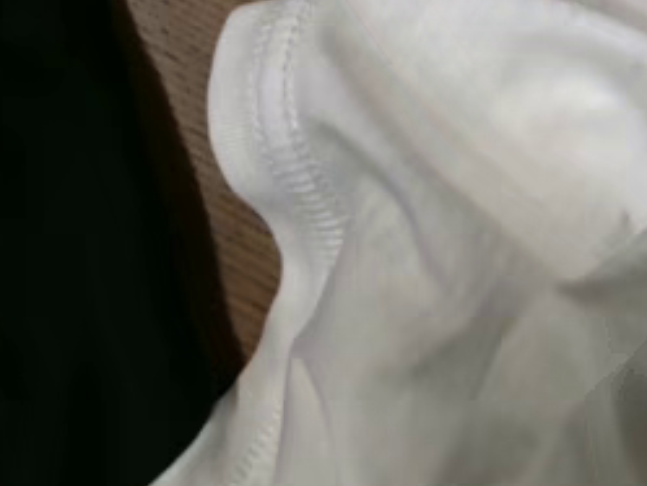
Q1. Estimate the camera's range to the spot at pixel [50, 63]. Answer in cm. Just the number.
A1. 16.6

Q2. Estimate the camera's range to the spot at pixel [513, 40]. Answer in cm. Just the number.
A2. 14.6

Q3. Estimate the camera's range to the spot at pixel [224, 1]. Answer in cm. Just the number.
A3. 17.4

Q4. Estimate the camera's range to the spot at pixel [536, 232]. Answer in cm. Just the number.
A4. 14.0

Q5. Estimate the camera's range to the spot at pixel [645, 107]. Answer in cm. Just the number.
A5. 14.4

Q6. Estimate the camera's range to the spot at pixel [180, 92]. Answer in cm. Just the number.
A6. 17.3

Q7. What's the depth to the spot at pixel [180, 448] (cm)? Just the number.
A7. 15.8

